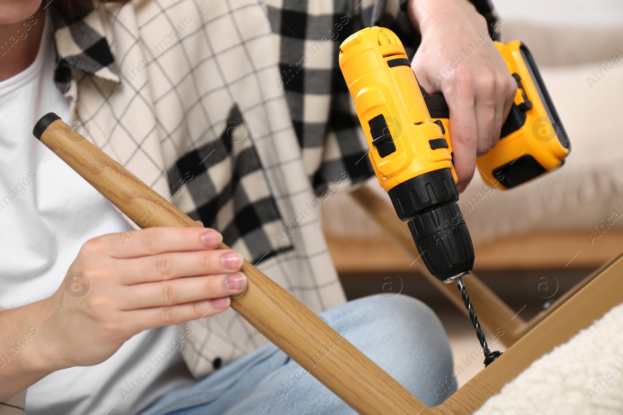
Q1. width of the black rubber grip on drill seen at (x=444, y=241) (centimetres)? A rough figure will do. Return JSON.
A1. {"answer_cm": 4}

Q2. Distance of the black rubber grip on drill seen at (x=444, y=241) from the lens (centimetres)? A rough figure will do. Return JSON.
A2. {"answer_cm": 47}

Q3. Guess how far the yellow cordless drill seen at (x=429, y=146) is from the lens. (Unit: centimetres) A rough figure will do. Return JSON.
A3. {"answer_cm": 48}

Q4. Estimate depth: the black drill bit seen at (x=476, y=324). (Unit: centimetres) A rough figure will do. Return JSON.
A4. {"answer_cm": 49}

